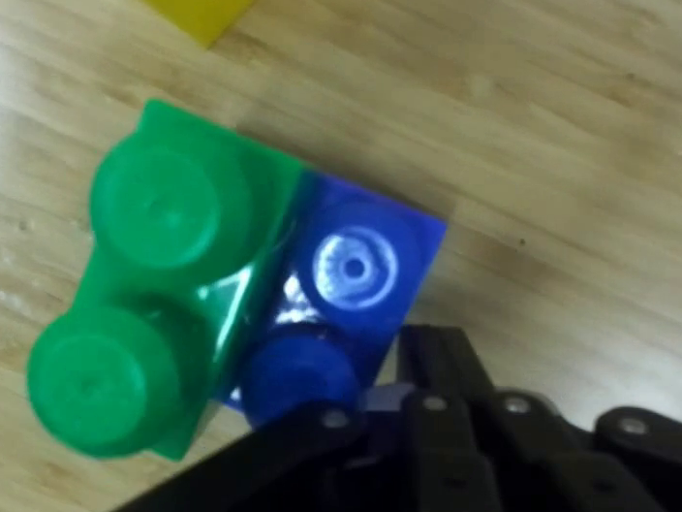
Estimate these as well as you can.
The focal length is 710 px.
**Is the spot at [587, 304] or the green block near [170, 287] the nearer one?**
Between the green block near [170, 287] and the spot at [587, 304], the nearer to the camera turns out to be the green block near [170, 287].

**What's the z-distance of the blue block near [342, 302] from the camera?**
Relative to the camera, the blue block near [342, 302] sits at a depth of 14.9 centimeters.

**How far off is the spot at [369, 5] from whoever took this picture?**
The distance from the camera to the spot at [369, 5] comes out to 20.0 centimeters.

